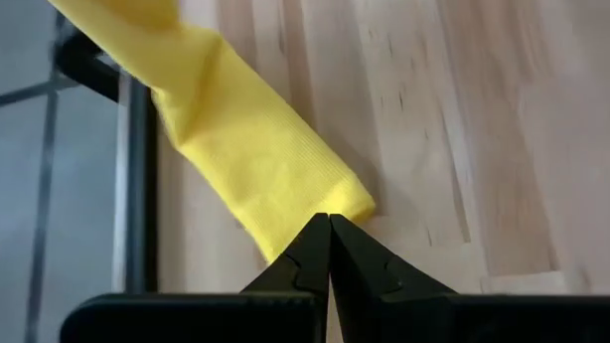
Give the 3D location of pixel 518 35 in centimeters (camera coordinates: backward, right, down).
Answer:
(-21.5, 14.3, -9.1)

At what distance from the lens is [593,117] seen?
19.4 cm

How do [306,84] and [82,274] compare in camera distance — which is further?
[82,274]

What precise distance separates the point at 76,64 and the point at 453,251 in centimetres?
34.2

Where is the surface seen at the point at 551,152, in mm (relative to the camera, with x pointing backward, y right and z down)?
(-196, 152, -12)

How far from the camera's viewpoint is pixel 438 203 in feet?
0.682

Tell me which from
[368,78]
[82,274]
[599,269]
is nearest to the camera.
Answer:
[599,269]

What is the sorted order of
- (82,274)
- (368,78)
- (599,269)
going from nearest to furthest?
1. (599,269)
2. (368,78)
3. (82,274)

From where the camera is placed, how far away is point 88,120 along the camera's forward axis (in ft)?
4.672

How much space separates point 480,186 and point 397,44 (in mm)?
116

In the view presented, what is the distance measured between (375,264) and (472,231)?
0.160m

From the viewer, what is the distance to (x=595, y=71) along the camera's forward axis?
0.651 feet

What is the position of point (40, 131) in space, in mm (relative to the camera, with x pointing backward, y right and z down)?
(-1495, -1245, -187)

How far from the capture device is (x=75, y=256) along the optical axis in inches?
52.10

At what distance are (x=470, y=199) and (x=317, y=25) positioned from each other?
173mm

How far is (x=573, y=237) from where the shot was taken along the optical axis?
0.185 m

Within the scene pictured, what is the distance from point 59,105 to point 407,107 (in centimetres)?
178.0

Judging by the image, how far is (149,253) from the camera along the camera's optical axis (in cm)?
24.9

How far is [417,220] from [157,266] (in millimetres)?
200

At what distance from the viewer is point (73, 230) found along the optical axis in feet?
4.405

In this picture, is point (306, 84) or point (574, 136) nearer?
point (574, 136)

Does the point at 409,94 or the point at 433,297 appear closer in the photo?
the point at 433,297

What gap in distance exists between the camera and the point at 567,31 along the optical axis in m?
0.207
